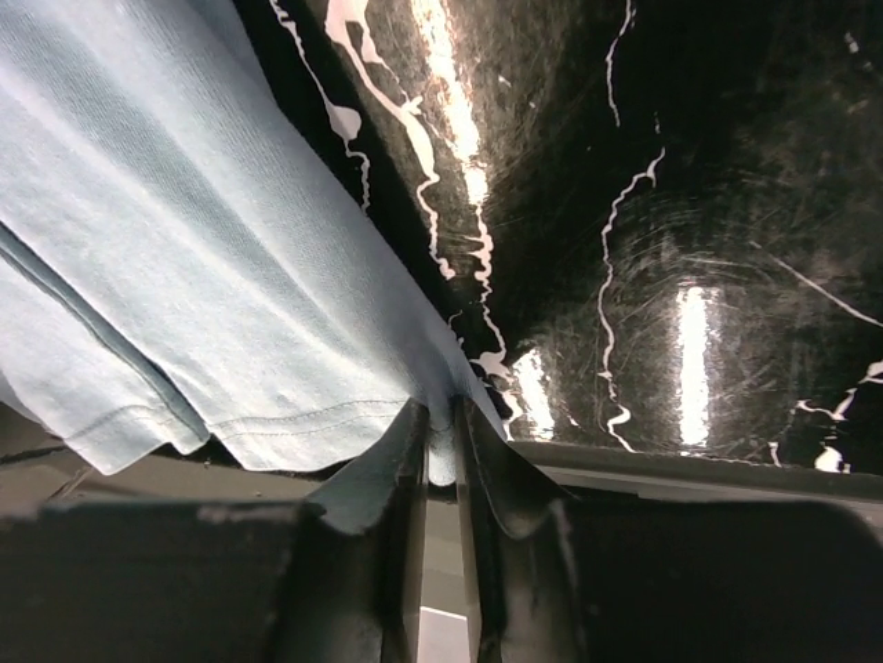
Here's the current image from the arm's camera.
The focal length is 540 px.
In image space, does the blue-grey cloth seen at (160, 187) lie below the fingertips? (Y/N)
N
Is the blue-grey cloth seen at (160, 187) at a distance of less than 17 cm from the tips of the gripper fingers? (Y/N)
Y
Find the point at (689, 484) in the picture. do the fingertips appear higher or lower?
higher
